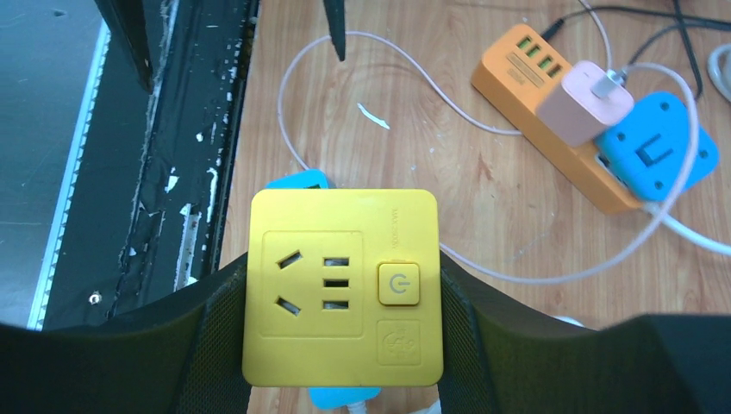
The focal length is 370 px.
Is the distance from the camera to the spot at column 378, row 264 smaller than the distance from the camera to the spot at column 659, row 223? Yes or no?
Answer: yes
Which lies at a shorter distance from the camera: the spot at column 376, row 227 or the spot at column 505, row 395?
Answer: the spot at column 505, row 395
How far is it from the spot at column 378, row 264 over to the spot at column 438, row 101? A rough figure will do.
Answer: 23 cm
